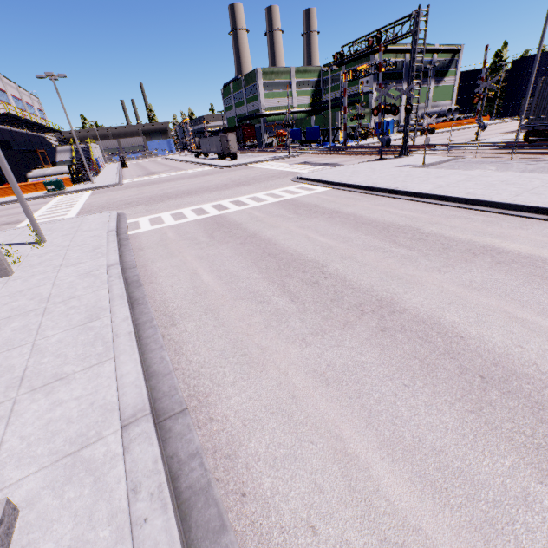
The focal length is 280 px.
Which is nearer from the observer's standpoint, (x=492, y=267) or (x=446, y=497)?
(x=446, y=497)

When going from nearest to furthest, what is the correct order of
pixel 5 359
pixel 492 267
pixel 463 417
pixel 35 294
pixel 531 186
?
pixel 463 417 → pixel 5 359 → pixel 492 267 → pixel 35 294 → pixel 531 186

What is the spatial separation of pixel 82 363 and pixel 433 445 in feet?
16.0

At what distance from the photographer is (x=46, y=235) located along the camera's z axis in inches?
469

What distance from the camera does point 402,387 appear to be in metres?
3.63

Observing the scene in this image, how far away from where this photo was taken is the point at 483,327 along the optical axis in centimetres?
444

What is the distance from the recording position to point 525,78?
211 feet

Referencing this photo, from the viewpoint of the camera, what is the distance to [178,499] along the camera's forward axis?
270 centimetres

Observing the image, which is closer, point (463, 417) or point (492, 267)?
point (463, 417)

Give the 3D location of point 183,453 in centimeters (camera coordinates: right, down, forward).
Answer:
(-101, 200, 309)

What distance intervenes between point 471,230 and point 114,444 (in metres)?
9.50

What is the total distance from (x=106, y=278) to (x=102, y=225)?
6806 mm

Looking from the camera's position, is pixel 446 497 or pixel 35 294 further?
pixel 35 294

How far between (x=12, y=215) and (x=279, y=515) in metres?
25.3

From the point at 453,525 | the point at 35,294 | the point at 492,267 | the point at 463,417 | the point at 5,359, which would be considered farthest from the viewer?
the point at 35,294

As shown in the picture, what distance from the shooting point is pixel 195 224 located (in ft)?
39.0

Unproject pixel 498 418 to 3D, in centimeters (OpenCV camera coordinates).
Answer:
(252, 162, 313)

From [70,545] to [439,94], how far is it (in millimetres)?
80617

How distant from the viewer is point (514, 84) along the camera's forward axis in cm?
6720

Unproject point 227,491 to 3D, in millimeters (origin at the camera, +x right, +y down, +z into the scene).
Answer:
(-463, 2170, 2781)

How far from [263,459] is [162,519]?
1049mm

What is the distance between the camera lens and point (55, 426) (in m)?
3.36

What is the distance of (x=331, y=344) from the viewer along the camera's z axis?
447cm
